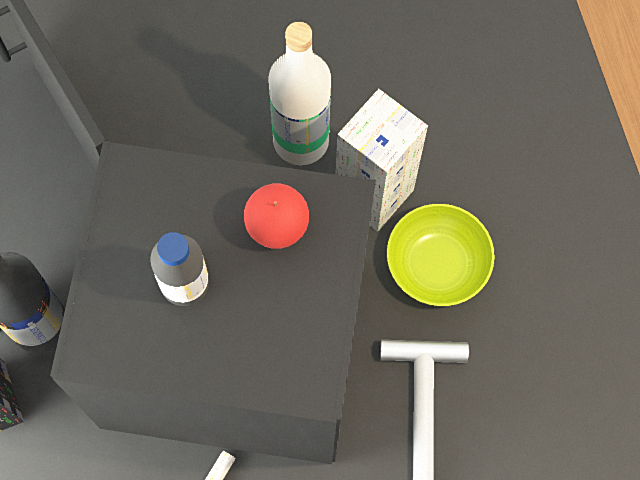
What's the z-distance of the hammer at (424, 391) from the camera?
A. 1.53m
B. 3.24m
A. 1.53m
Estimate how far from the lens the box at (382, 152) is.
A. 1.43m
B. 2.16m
A. 1.43m
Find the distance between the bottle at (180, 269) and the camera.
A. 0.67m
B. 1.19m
B. 1.19m
